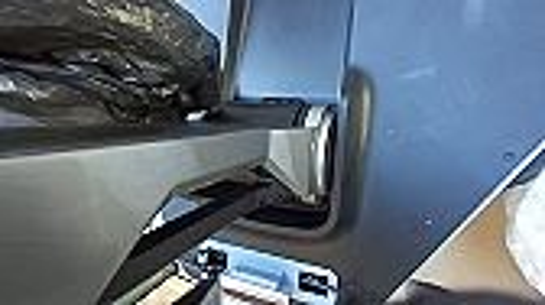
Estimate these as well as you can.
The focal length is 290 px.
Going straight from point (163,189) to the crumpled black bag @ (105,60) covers 13 cm.
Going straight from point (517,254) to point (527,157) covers 16 cm.
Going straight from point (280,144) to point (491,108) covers 26 cm.
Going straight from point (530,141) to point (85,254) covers 42 cm.
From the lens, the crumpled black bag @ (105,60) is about 21 cm away.
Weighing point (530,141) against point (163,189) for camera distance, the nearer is point (163,189).
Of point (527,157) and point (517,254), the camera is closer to point (527,157).
